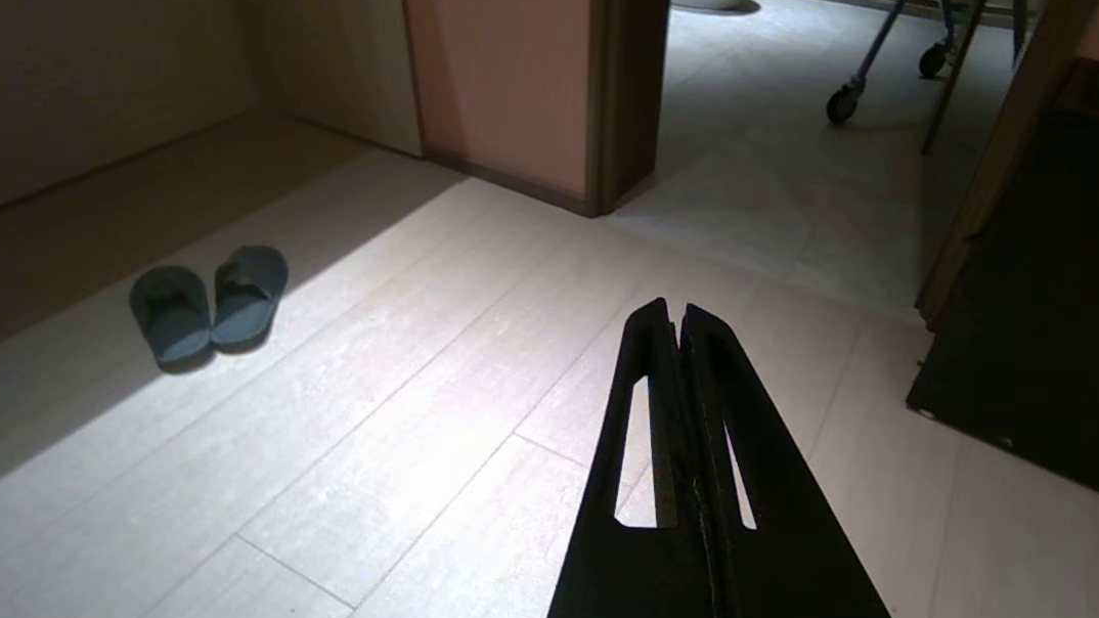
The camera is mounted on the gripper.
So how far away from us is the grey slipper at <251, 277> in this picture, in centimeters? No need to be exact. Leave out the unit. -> 114
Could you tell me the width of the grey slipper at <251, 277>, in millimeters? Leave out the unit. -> 104
